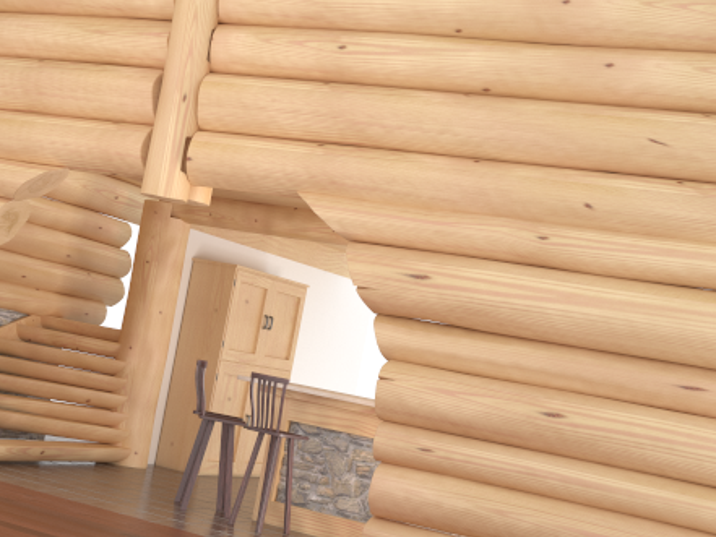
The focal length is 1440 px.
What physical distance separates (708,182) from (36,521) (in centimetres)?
525

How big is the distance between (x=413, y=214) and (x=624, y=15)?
2022 mm

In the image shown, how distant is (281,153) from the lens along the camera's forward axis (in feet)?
37.0

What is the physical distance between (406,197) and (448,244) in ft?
1.61

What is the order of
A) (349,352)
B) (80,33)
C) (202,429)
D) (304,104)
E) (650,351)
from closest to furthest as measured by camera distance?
(650,351), (304,104), (80,33), (202,429), (349,352)

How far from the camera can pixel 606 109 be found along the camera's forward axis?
10378 millimetres

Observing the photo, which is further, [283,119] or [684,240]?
[283,119]

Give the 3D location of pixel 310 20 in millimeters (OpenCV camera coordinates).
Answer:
(-377, -1952, 11470)

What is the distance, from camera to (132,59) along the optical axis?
12162 millimetres

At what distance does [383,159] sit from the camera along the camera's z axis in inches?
431

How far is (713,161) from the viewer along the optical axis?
996 cm

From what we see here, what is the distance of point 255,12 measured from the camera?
11.7m

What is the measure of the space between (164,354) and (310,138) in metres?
5.04

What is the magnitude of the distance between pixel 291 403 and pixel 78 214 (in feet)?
15.4

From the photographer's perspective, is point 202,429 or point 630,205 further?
point 202,429

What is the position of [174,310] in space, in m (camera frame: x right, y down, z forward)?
(-2.02, 0.46, 15.78)

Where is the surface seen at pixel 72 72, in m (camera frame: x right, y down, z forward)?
(-2.44, -1.68, 12.24)

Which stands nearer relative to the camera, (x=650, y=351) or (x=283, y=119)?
(x=650, y=351)

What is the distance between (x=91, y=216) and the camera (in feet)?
54.2

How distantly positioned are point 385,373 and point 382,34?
2624 mm

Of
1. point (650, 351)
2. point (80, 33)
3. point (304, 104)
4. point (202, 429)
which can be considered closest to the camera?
point (650, 351)

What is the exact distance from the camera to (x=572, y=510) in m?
10.0

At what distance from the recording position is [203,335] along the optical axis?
16.2 meters
